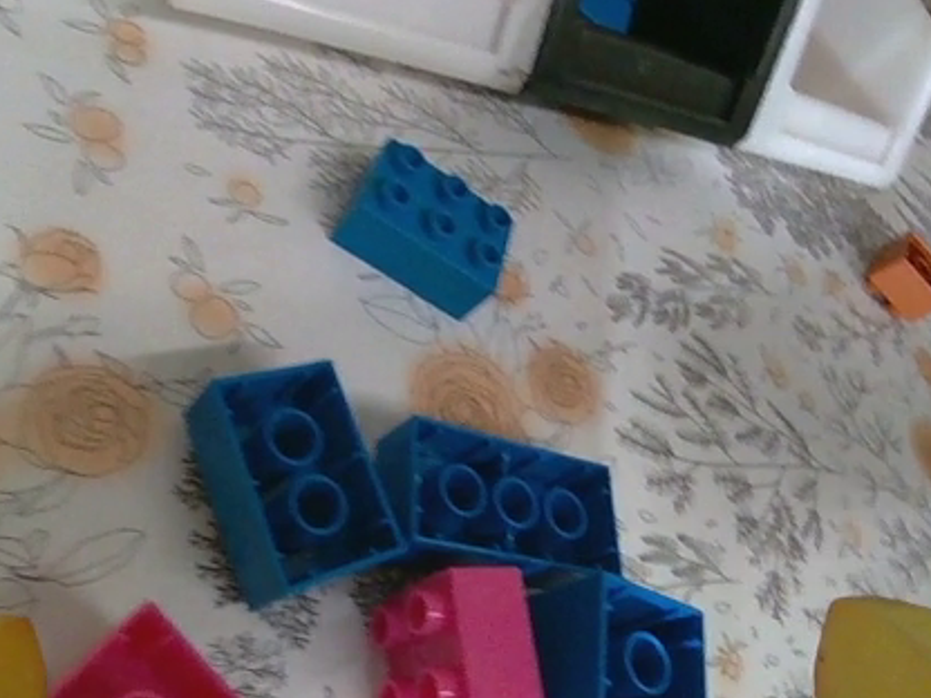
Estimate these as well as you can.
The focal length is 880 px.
With the blue brick seen at (287, 470) and the blue lego seen at (417, 224) compared, the object at the greater distance from the fingertips is the blue lego.
Horizontally in the image, the pink lego seen at (457, 638) is, relative to the blue brick seen at (287, 470), to the right.
For the pink lego seen at (457, 638) versus the blue lego seen at (417, 224) in the camera frame, the vertical direction is down.
